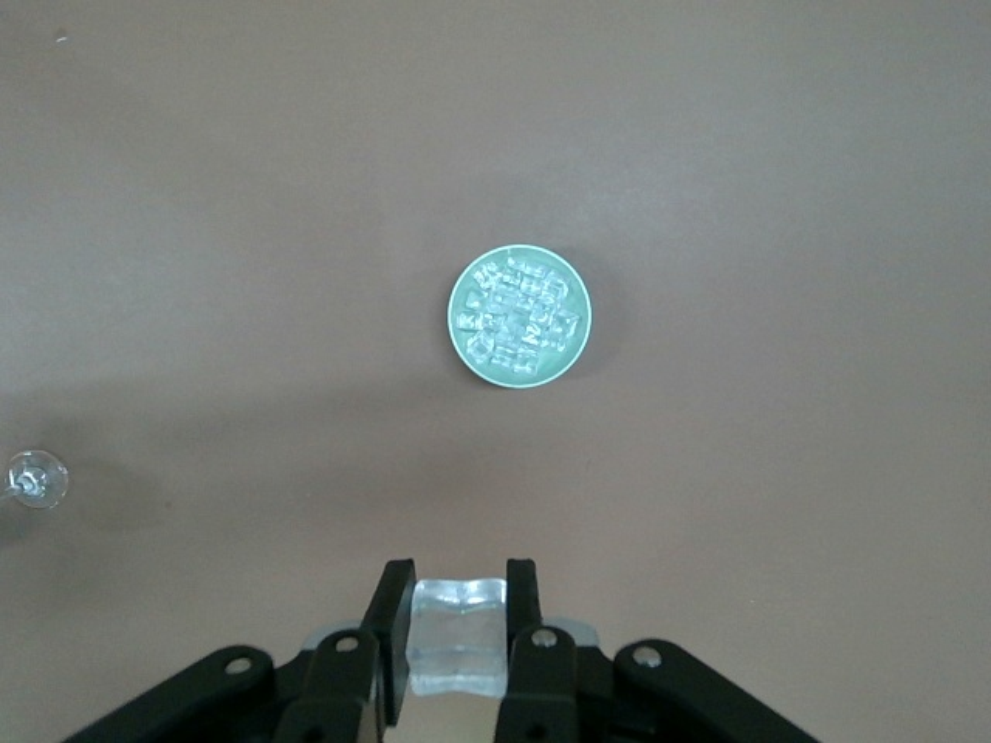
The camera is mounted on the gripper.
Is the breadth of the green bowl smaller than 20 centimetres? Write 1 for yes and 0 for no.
1
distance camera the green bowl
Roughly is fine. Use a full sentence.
In this image, the depth of the green bowl is roughly 58 centimetres.
